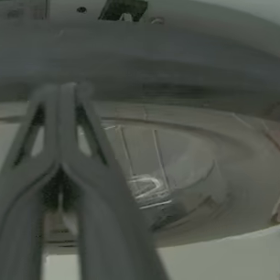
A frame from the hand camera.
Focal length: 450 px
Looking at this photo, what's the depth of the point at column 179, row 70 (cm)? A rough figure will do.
20 cm.
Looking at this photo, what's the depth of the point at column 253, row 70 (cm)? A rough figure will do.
22 cm.
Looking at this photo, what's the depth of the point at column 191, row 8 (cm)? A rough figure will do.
22 cm.
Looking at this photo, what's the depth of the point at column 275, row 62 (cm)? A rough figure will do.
24 cm.
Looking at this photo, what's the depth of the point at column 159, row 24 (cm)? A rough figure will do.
22 cm.
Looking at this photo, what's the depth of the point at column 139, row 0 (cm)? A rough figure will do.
21 cm.
